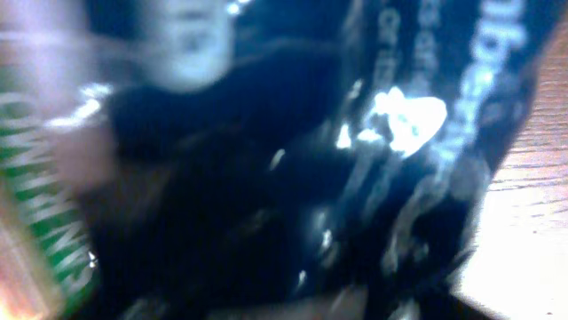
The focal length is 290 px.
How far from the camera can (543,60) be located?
0.336 feet

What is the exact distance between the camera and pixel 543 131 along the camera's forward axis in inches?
4.52

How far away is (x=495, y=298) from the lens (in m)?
0.15

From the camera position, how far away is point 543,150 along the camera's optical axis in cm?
11.8

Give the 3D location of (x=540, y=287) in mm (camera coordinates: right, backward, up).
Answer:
(135, -151, -67)

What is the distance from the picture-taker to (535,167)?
0.395 ft

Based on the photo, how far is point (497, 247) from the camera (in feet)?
0.44

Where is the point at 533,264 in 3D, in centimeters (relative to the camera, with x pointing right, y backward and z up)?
(12.5, -14.3, -5.2)

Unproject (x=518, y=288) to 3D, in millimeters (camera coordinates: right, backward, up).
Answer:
(122, -149, -67)

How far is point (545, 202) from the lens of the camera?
128mm

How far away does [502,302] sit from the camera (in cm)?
15.1

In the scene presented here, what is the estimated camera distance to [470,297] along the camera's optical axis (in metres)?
0.14
